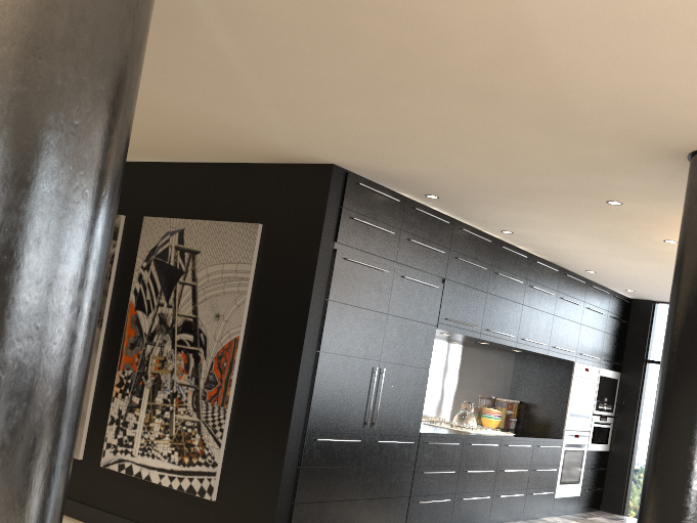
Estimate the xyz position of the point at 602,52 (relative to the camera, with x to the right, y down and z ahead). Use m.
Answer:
(0.90, -0.74, 3.24)

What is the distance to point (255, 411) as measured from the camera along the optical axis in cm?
589

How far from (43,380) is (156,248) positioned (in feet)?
18.5

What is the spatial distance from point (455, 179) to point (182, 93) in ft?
6.02

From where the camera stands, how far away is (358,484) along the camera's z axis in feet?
20.7

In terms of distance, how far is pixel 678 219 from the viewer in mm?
5780

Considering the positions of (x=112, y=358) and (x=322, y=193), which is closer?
(x=322, y=193)

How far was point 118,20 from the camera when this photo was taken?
121cm

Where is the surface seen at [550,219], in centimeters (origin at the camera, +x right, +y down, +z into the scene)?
(146, -30, 652)

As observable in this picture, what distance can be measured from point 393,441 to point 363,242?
60.6 inches

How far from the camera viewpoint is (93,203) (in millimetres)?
1208

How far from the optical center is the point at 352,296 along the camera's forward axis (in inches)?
240

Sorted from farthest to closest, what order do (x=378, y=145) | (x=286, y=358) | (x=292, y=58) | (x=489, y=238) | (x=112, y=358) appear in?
(x=489, y=238), (x=112, y=358), (x=286, y=358), (x=378, y=145), (x=292, y=58)

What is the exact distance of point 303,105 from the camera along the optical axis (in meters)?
4.64

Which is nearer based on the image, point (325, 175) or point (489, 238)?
point (325, 175)

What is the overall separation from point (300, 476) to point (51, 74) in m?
4.94

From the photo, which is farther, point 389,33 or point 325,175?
point 325,175

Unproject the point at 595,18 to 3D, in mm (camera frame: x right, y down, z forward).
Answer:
(804, -787, 2970)

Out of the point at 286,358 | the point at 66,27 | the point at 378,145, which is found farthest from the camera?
the point at 286,358

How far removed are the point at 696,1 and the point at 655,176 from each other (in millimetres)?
2202

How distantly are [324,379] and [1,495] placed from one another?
4860mm

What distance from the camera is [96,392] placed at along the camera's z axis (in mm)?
6837

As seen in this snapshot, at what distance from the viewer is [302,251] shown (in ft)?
19.4
